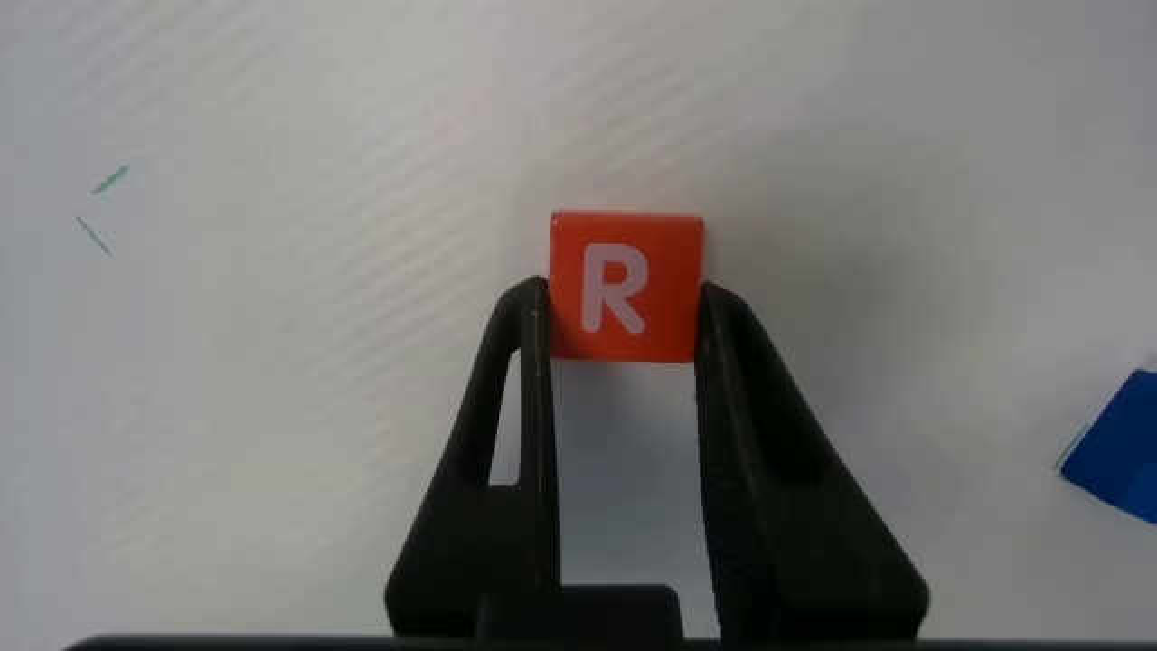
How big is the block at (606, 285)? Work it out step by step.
Physical size ≈ 2.9 cm
Edge pixels: (550, 284), (698, 289)
Size in pixels = √((698 - 550)² + (289 - 284)²) = 148 px
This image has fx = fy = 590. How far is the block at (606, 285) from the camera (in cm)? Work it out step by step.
Distance = focal length · physical size / size in pixels = 590 · 2.9 / 148 = 11.6 cm
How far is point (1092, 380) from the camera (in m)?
0.13
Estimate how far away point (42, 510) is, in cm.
14.8
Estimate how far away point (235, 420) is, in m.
0.14
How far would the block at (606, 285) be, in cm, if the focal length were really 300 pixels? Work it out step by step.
Distance = focal length · physical size / size in pixels = 300 · 2.9 / 148 = 5.9 cm
